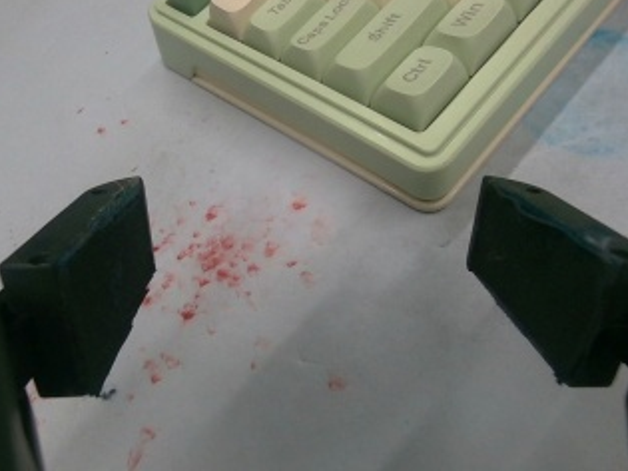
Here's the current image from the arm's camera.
the keyboard at (x=395, y=76) → the Ctrl key at (x=425, y=82) length:
0.009 m.
the Ctrl key at (x=425, y=82) aperture needed:
0.022 m.
